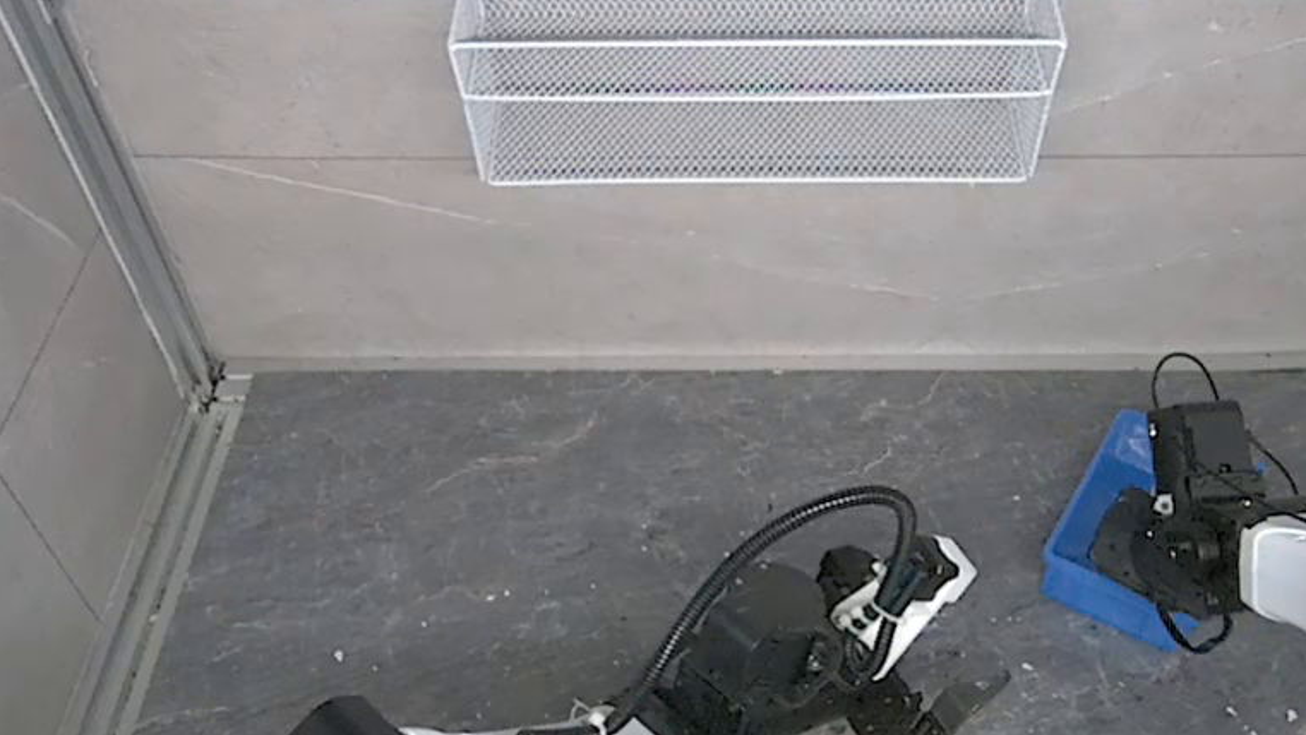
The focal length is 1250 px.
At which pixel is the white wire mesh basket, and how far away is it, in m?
(602, 88), 0.900 m
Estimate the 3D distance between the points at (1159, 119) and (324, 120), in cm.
71.1
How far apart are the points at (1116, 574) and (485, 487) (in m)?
0.559
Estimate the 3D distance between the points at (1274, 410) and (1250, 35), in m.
0.372
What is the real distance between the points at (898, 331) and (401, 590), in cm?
54.1
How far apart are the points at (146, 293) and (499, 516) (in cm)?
39.9
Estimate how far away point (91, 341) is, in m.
1.013
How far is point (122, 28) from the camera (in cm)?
99.6
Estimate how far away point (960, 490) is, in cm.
114.3
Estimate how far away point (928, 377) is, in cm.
123.3
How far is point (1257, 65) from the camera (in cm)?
103.1
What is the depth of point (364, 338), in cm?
125.6
